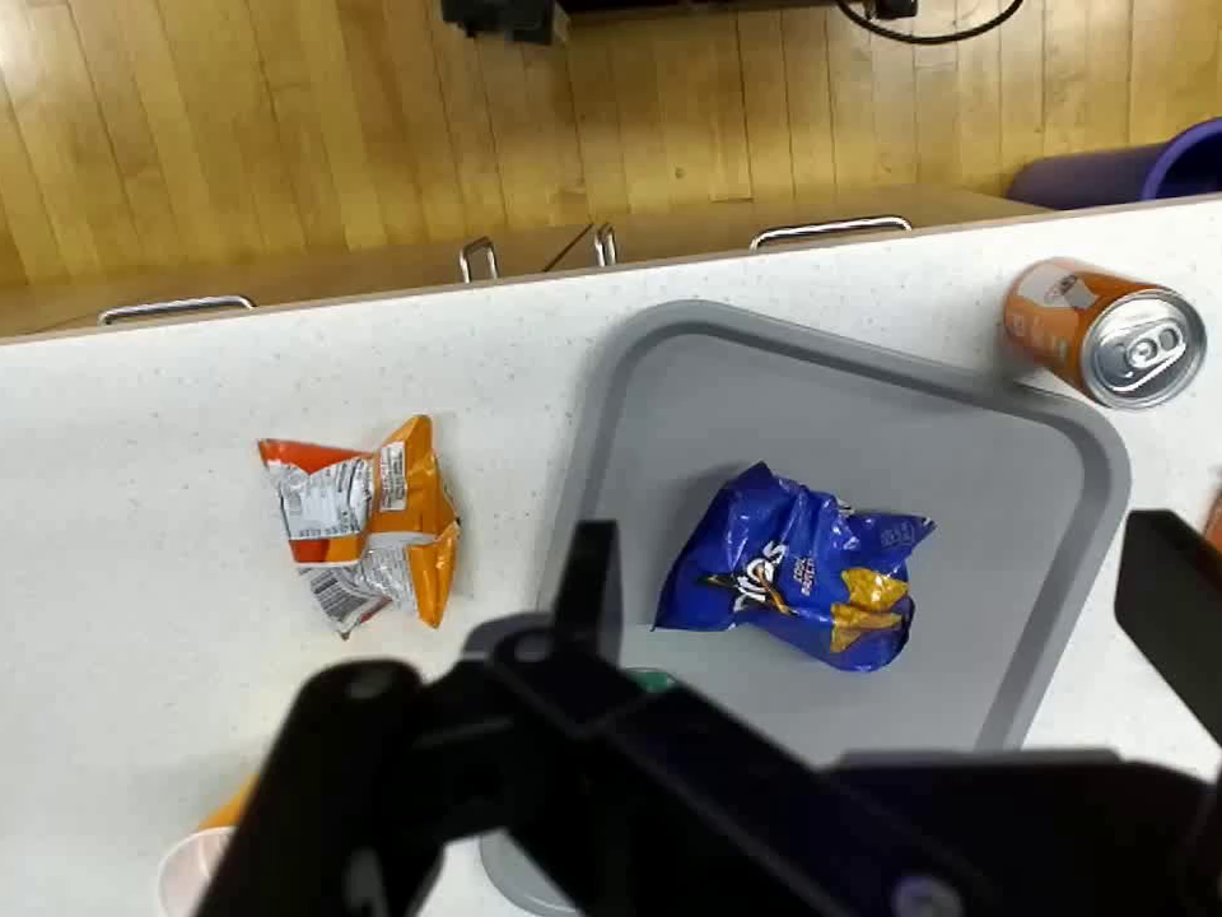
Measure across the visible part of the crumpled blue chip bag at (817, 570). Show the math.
Real size ~ 11.9 cm
Edge pixels: (688, 541), (909, 592)
Size in the image = sqrt((909 - 688)**2 + (592 - 541)**2) = 227 px
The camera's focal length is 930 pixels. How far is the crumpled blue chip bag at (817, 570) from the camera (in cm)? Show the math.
Distance from the camera = focal length * real size / size in the image = 930 * 11.9 / 227 = 48.8 cm
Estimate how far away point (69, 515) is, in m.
0.53
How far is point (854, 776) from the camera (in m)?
0.10
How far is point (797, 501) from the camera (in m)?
0.51
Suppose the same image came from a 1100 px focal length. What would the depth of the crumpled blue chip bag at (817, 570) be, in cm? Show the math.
Distance from the camera = focal length * real size / size in the image = 1100 * 11.9 / 227 = 57.7 cm
